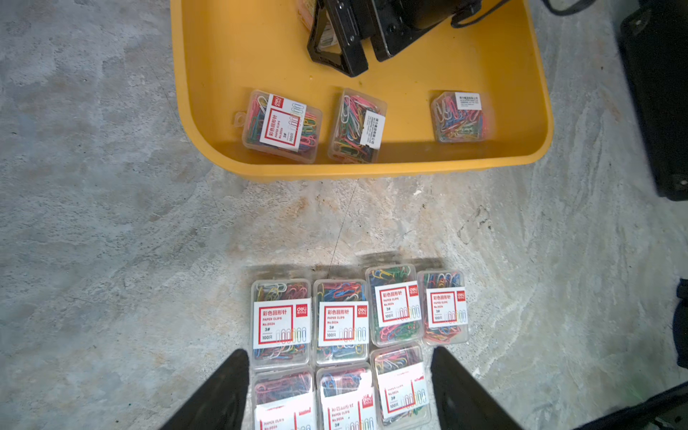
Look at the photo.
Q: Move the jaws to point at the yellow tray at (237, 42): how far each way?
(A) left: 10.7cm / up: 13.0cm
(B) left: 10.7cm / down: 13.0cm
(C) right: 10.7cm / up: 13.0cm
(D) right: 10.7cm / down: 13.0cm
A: A
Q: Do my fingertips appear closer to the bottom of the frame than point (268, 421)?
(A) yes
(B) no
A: B
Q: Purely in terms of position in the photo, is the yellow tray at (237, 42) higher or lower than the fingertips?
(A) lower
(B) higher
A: B
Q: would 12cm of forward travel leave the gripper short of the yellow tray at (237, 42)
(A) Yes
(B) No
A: A
